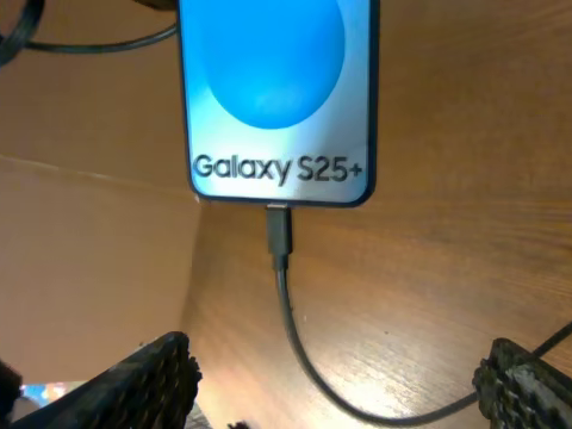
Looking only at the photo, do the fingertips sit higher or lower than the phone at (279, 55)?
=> Lower
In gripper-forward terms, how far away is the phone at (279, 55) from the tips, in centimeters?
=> Approx. 7.1 cm
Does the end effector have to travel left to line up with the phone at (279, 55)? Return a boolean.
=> True
